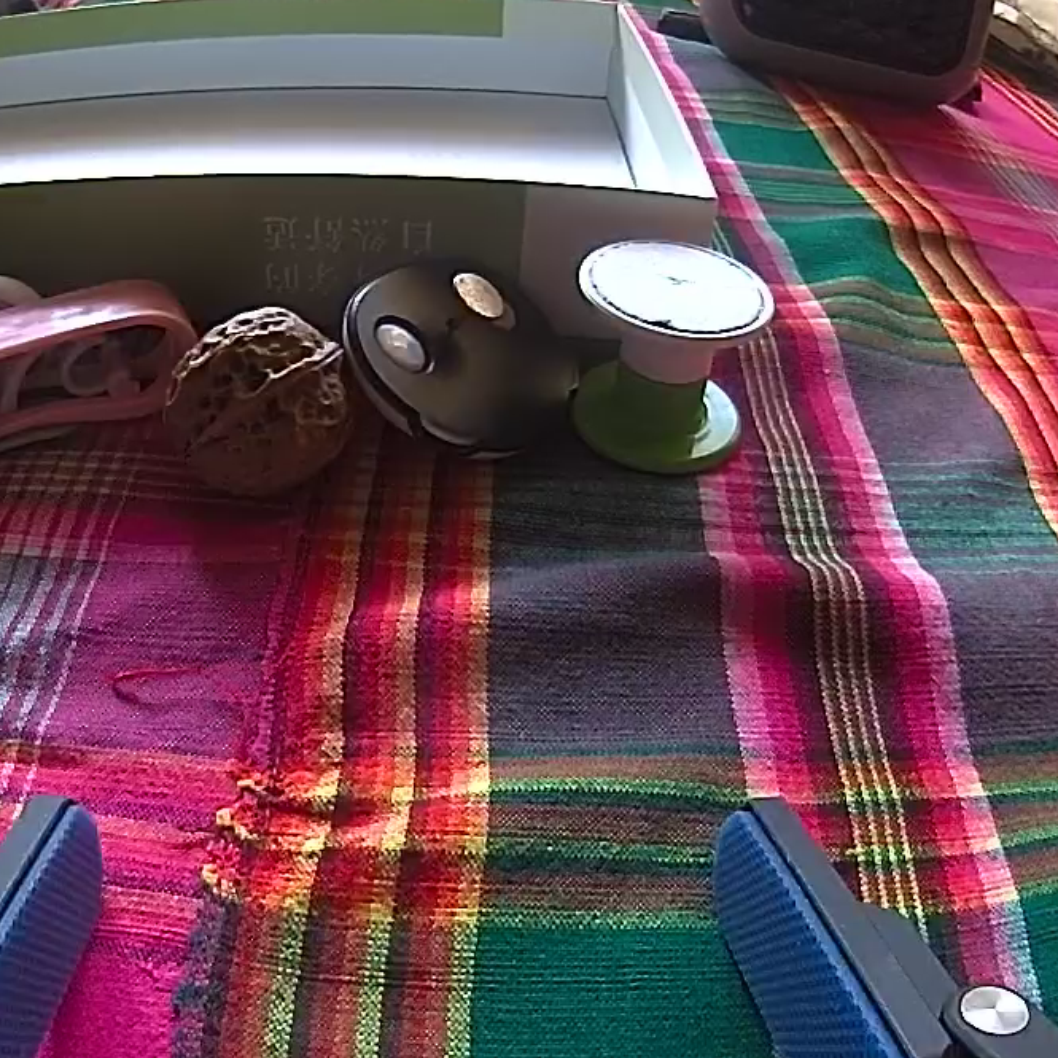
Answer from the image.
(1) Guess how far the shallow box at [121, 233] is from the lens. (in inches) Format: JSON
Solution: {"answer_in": 7.3}
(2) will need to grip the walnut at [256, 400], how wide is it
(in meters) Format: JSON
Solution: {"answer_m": 0.030}
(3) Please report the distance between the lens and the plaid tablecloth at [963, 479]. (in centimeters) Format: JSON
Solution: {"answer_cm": 16.9}
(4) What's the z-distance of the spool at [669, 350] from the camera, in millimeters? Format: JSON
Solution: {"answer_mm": 157}
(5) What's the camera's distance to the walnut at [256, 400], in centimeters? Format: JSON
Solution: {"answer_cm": 15.1}
